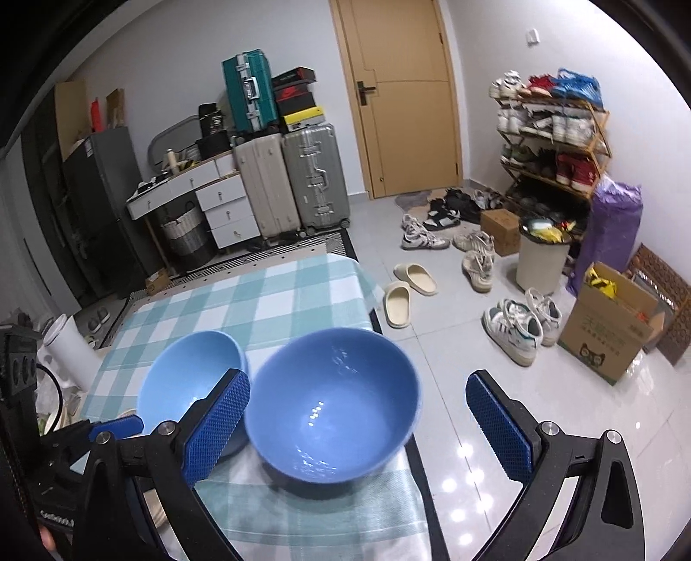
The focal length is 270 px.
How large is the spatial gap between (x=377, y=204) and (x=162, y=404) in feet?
7.509

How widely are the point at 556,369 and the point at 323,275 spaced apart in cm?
90.6

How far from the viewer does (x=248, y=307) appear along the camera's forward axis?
1.795ft

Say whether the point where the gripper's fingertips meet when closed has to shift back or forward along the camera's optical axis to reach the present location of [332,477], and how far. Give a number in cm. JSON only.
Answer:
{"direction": "forward", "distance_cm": 7.3}

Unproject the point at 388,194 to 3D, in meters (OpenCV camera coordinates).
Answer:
(0.299, -1.022, 2.457)

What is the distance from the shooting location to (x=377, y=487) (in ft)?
0.794

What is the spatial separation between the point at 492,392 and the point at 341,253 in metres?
1.613

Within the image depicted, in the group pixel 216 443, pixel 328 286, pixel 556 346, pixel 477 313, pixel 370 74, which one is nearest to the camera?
pixel 216 443

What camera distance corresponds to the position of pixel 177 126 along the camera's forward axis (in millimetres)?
1536

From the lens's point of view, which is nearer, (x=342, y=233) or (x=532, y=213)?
(x=532, y=213)

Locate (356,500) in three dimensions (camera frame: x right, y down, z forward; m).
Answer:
(-0.001, 0.226, 0.232)

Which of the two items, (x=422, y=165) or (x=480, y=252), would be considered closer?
(x=480, y=252)

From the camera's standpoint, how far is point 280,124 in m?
1.573

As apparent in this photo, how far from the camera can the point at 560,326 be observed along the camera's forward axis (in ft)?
2.939

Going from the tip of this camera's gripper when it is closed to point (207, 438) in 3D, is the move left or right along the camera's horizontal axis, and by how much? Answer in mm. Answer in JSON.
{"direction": "left", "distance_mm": 51}

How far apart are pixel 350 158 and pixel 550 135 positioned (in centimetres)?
172.9

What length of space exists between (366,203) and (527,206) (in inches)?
57.60

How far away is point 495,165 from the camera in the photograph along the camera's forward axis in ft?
6.099

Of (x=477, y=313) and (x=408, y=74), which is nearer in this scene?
(x=477, y=313)

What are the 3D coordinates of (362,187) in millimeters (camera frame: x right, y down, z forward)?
(43, -1057, 2373)

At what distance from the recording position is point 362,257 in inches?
63.18

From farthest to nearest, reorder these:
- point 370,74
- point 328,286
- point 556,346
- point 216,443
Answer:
point 370,74 > point 556,346 > point 328,286 > point 216,443

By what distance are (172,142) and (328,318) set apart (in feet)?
7.952

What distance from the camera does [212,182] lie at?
1.605 metres

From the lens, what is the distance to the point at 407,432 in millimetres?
217

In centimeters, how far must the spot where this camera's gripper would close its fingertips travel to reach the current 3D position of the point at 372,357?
18.6

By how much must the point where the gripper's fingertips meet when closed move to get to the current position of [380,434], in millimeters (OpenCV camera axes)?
(24, 121, 146)
